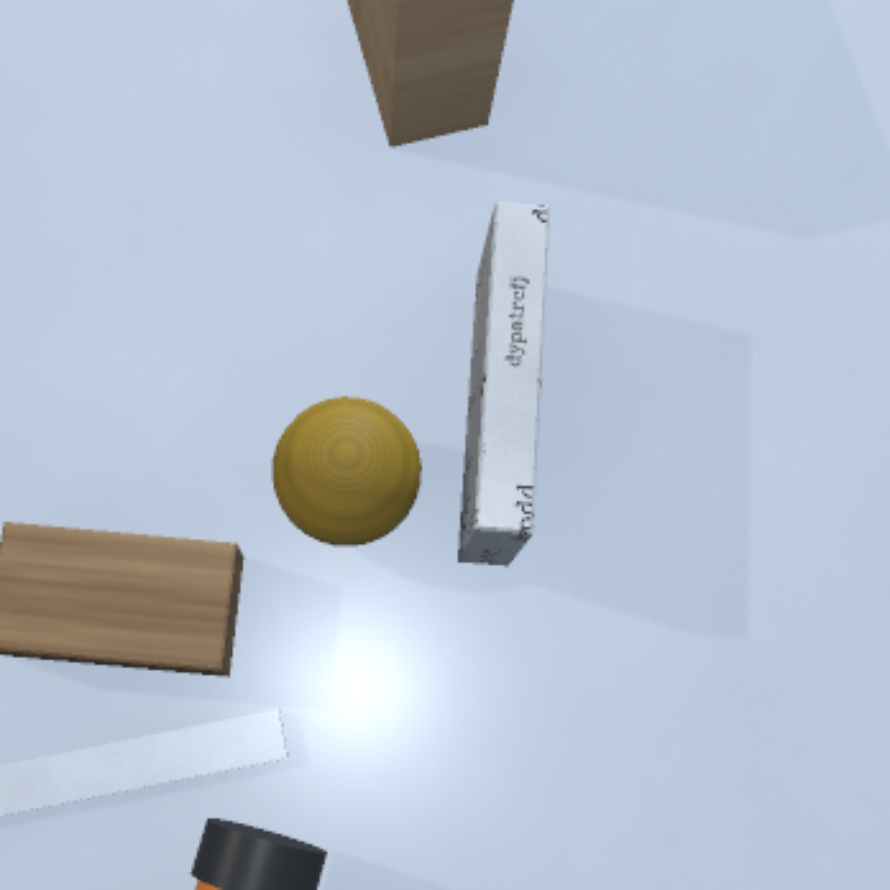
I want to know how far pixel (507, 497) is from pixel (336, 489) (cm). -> 4.3
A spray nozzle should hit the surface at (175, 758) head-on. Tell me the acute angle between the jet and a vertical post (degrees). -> 0
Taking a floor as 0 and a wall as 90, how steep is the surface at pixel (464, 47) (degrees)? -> 90
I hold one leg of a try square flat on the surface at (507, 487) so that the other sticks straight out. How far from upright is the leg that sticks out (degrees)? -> 0
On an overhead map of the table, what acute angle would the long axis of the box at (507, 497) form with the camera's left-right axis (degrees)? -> 86
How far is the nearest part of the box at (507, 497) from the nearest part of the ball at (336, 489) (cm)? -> 1.3
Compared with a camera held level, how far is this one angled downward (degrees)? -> 74
